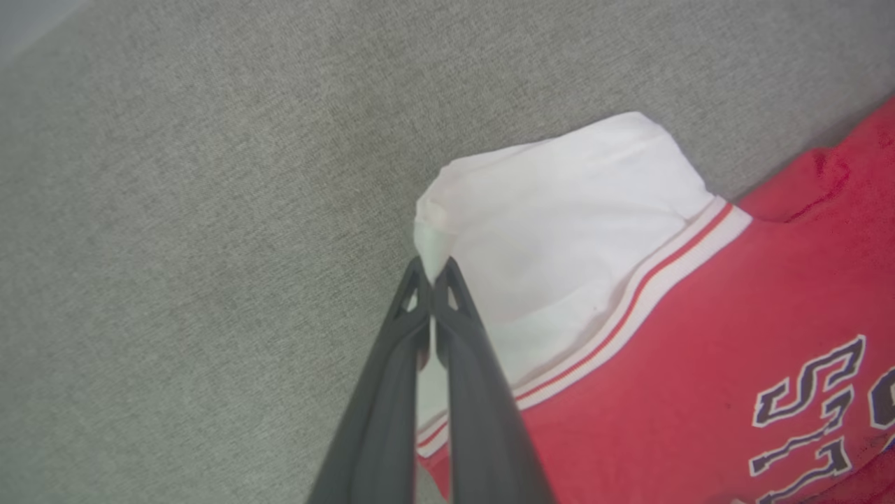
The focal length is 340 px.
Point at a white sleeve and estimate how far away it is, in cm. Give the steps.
Location: (560, 231)
Endpoints: (505, 149), (617, 294)
Size in pixels = sqrt((617 - 505)**2 + (294 - 149)**2) = 183 px
Physical size ~ 7.9 cm
Depth = focal length * physical size / size in pixels = 340 * 7.9 / 183 = 14.7 cm
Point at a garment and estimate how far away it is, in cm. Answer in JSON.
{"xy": [664, 365], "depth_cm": 15.5}
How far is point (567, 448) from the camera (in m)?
0.153
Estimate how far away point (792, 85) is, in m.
0.148
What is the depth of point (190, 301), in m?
0.145
